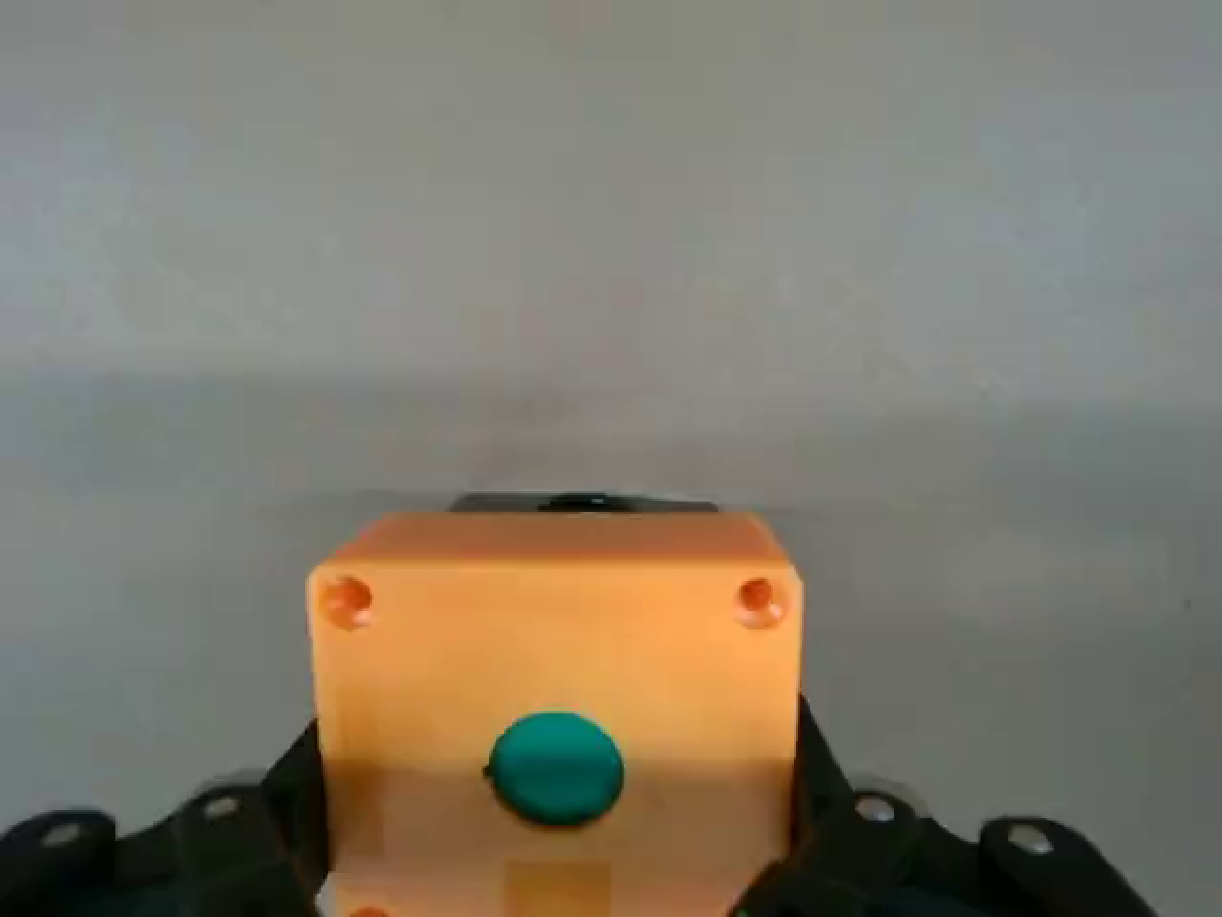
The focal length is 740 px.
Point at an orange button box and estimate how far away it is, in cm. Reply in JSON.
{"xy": [556, 669], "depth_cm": 11.6}
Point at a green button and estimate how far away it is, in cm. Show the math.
Location: (556, 770)
Edge pixels: (485, 768), (625, 768)
Size in the image = 625 - 485 = 140 px
Real size ≈ 2.2 cm
Depth = focal length * real size / size in the image = 740 * 2.2 / 140 = 11.6 cm
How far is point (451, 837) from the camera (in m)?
0.120
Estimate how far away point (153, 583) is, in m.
0.197
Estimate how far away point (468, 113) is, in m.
0.179
